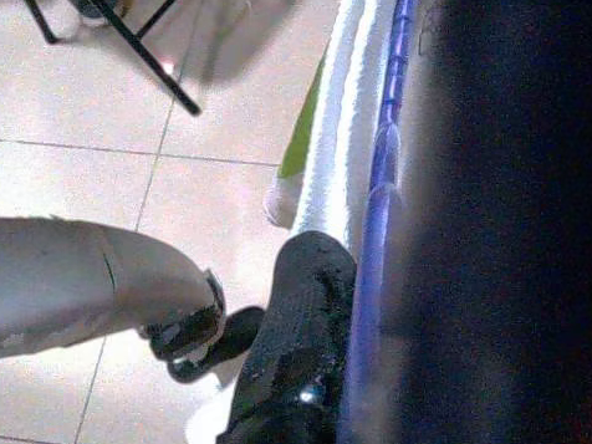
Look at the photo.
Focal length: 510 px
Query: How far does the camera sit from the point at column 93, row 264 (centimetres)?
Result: The point at column 93, row 264 sits about 35.6 centimetres away.
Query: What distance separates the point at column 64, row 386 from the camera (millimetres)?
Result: Approximately 868 millimetres.
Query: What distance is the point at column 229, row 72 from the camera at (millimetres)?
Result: Roughly 1027 millimetres from the viewpoint.
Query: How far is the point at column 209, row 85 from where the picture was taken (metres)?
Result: It's roughly 1.023 metres from the lens.
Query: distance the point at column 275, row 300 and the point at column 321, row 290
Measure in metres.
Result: Straight line: 0.007 metres.
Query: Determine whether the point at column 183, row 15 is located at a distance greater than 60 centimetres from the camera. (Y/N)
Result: Y.
